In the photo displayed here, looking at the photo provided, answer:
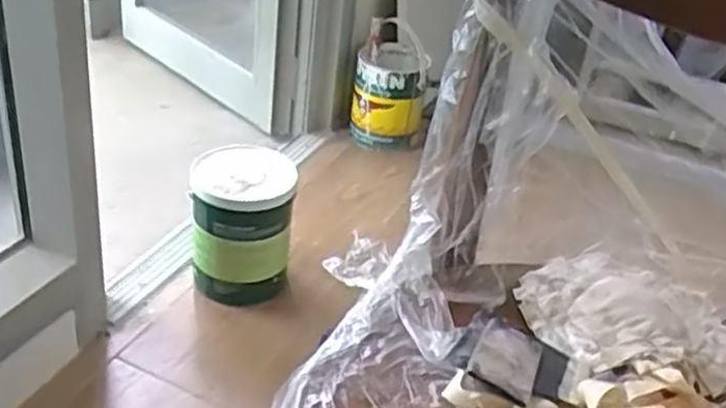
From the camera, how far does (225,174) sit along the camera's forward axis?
4.089ft

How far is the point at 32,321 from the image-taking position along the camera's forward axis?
1.064 m

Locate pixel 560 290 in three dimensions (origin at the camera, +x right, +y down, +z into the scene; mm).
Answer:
(180, 79, 731)

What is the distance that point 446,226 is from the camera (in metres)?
0.699

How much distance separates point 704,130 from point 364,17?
865 mm

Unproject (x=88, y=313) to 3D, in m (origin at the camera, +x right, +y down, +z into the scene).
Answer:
(-0.409, 0.163, 1.153)

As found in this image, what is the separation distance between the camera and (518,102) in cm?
65.3

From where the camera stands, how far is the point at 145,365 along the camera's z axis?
118.5 cm

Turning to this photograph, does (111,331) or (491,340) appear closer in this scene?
(491,340)

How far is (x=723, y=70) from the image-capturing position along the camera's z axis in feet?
6.750

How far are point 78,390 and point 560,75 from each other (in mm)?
846

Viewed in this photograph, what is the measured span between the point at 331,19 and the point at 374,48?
0.158 m

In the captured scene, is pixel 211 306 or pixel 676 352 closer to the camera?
pixel 676 352

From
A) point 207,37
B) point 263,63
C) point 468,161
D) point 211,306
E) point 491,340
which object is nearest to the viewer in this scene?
point 491,340

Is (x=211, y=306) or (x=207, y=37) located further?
(x=207, y=37)

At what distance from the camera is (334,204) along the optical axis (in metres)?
1.605

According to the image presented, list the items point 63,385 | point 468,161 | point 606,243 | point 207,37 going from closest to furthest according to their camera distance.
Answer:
point 468,161, point 606,243, point 63,385, point 207,37

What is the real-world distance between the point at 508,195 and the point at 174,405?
2.059 feet

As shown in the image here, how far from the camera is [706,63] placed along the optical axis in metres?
2.178

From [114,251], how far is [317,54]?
76.9 cm

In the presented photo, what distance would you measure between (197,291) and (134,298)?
106 millimetres

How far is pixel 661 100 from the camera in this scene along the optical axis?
6.455 feet

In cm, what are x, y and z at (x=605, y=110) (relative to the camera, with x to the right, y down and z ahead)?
(61.9, -24.1, 203.9)
